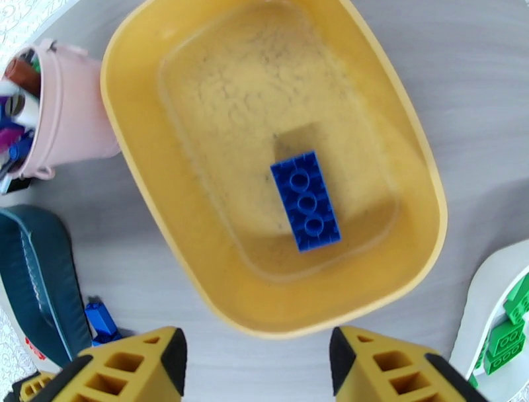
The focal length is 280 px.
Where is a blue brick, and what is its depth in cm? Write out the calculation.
Pixel: (305, 200)
Opposite edges: (292, 157), (320, 247)
Size in pixels = sqrt((320 - 292)^2 + (247 - 157)^2) = 94 px
True size ≈ 6.3 cm
Depth = focal length * true size / size in pixels = 280 * 6.3 / 94 = 18.8 cm
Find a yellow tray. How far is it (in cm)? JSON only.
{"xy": [278, 321], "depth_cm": 17.6}
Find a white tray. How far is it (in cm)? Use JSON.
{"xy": [486, 297], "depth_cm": 17.9}
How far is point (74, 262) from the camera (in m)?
0.278
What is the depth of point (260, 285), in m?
0.213
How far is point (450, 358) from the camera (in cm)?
21.8
